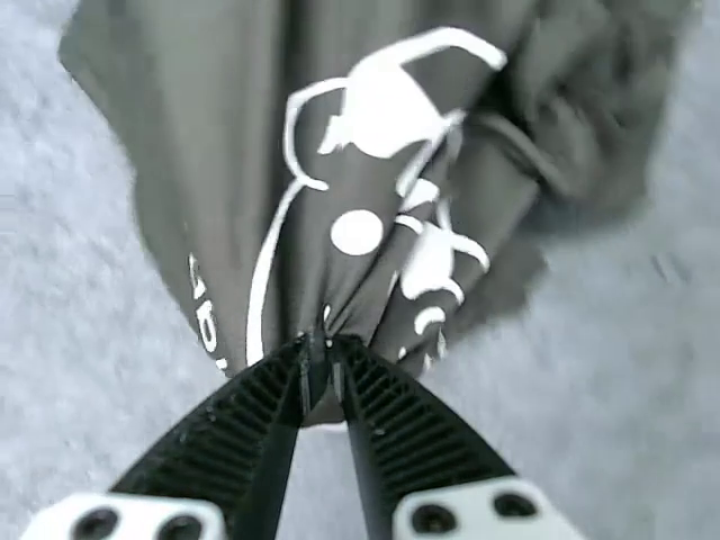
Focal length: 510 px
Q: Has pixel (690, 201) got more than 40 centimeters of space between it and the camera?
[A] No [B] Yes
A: [A] No
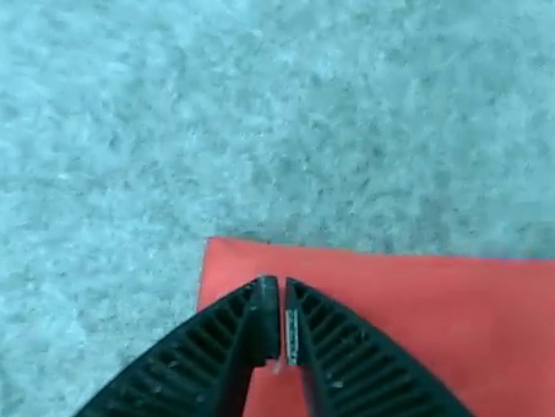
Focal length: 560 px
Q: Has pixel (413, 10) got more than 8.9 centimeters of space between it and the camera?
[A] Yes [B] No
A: [A] Yes
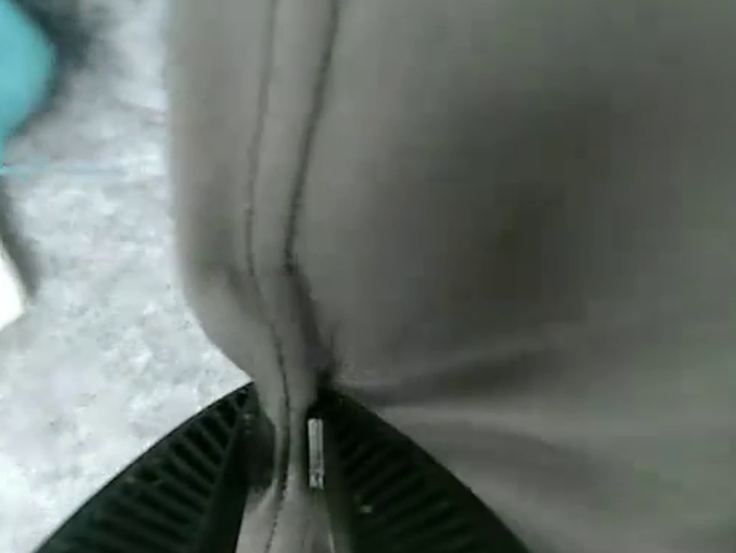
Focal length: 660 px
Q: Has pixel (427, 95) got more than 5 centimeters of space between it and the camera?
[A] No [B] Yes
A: [B] Yes
